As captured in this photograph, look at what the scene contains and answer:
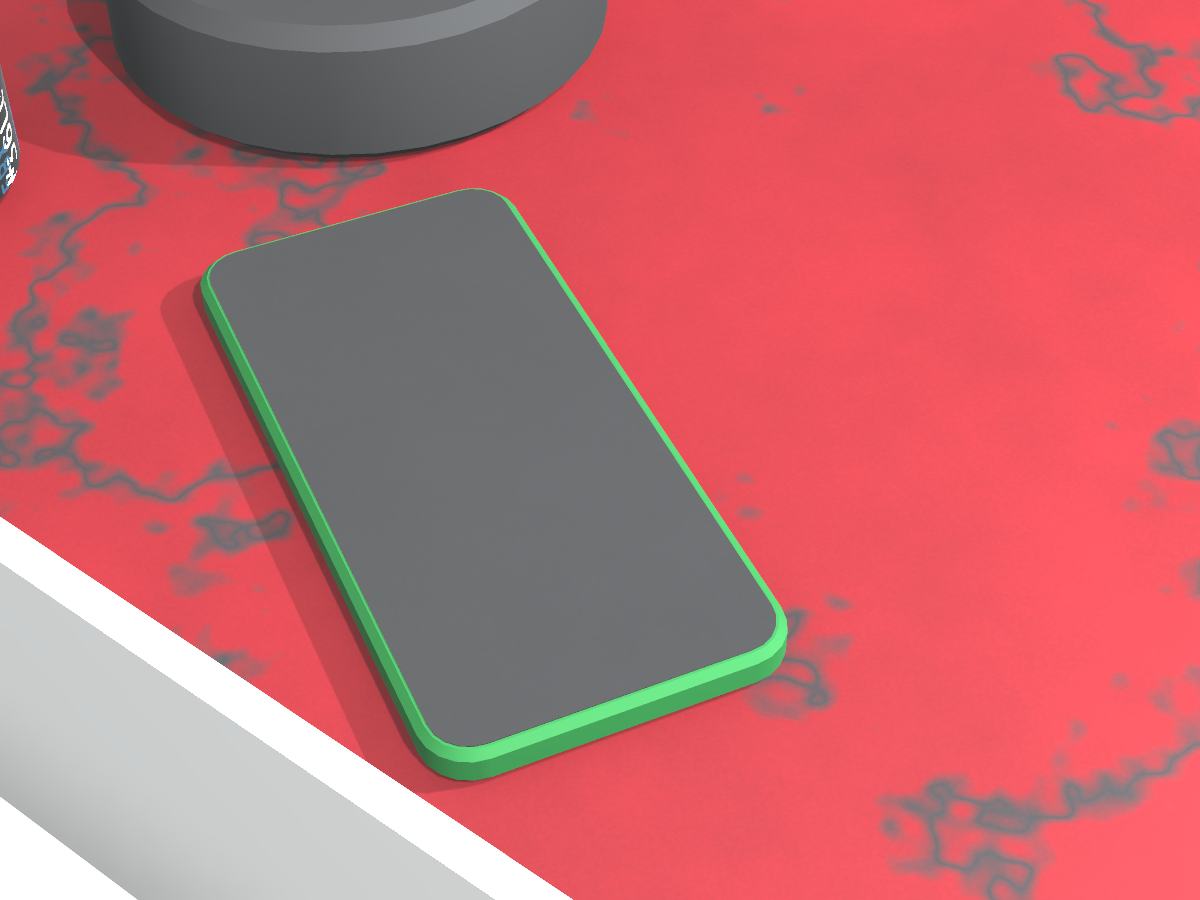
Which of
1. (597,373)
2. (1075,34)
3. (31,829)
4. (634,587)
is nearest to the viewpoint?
(31,829)

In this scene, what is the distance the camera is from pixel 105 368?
0.444 m

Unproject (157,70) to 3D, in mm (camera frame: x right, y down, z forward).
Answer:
(-98, -84, 492)

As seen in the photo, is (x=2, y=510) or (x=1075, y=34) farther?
(x=1075, y=34)

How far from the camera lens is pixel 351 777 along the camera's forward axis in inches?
11.01

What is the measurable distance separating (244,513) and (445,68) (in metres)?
0.117

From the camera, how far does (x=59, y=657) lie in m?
0.312

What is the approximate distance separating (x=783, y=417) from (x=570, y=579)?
6.5 centimetres

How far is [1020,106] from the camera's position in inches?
19.91

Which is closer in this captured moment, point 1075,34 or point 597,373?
point 597,373

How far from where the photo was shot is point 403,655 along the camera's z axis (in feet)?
1.250

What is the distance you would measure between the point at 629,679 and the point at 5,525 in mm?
114

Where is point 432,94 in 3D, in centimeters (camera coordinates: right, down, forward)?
(-3.6, -7.7, 48.0)

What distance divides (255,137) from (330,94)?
2.3 cm

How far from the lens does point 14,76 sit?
514 millimetres

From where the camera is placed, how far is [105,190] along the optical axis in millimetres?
484

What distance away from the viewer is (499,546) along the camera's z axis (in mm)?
399

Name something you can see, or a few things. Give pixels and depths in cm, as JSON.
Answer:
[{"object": "phone", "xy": [487, 484], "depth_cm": 41.0}]
